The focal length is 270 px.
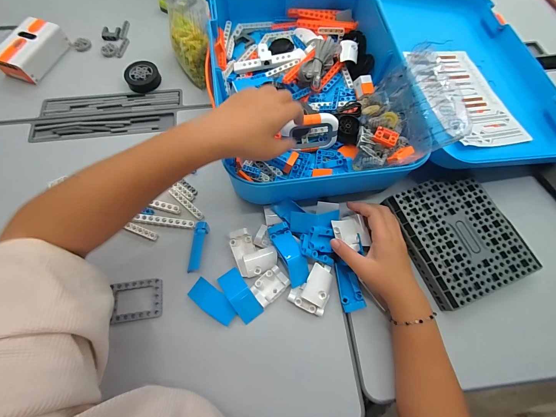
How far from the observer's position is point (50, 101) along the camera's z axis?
467 mm

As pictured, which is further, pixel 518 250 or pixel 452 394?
pixel 518 250

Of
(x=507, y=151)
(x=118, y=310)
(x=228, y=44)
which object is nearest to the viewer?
(x=118, y=310)

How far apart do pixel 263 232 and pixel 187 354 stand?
183mm

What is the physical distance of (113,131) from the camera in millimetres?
458

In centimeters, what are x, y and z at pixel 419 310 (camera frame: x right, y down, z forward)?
(16.7, 12.1, 32.7)

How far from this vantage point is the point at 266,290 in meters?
0.378

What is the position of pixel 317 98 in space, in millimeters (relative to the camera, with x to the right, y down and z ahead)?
(69, -193, 480)

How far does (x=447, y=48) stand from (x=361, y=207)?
38.4cm

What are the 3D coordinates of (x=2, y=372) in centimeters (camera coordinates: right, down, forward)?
(-17.9, 10.6, 17.2)

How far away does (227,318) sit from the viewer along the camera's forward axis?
0.356 metres

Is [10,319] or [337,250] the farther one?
[337,250]

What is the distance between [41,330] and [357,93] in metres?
0.504

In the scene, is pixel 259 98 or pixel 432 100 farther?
pixel 432 100

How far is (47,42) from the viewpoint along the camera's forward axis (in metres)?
0.475

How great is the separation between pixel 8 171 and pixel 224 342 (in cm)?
45.5

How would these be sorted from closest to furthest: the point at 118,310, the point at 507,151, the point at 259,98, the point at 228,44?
1. the point at 259,98
2. the point at 118,310
3. the point at 507,151
4. the point at 228,44

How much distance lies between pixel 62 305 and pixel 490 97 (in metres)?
0.653

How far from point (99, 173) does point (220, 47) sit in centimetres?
30.1

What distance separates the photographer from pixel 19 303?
0.200m

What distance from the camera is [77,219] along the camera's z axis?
0.248 metres

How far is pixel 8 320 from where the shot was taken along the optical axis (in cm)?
19.0

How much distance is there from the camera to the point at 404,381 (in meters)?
0.330
